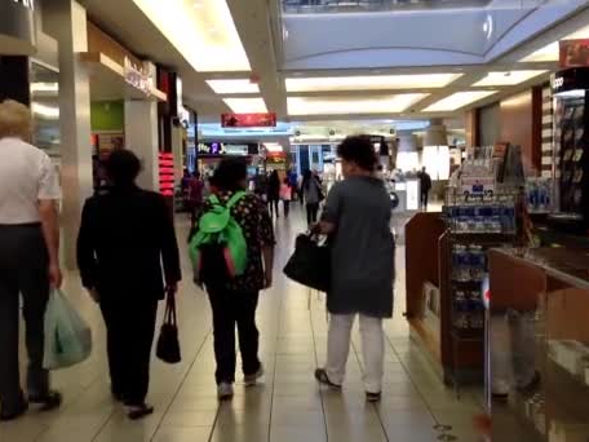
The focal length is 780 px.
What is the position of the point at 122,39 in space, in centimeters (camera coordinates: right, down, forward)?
(-290, -305, 1296)

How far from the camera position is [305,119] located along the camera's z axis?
93.3 feet

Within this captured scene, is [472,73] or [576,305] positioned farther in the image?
[472,73]

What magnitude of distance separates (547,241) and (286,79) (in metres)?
12.9

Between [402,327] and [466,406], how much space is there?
2121 mm

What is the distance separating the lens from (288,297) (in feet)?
25.9

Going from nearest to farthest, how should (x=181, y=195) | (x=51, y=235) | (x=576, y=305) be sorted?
(x=576, y=305), (x=51, y=235), (x=181, y=195)

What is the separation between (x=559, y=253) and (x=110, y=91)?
464 inches

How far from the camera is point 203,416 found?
3.96m

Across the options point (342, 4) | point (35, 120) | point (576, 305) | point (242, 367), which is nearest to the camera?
point (576, 305)

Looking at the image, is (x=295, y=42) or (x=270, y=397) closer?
(x=270, y=397)

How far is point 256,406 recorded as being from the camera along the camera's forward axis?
4.14m

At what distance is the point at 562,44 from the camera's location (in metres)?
8.74

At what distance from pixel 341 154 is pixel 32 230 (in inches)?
67.3

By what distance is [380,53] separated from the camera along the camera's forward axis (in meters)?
14.5

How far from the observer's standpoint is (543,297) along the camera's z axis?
8.23 feet

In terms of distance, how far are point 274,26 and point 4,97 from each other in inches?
167

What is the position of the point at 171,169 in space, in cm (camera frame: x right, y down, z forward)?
(-266, -110, 1668)

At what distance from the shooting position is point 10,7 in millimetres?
7274

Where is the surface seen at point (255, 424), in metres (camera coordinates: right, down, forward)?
(-0.19, 1.01, 3.84)

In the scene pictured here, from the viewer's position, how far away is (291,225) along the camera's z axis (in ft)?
64.8

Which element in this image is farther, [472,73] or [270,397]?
[472,73]

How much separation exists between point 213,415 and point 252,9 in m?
6.87
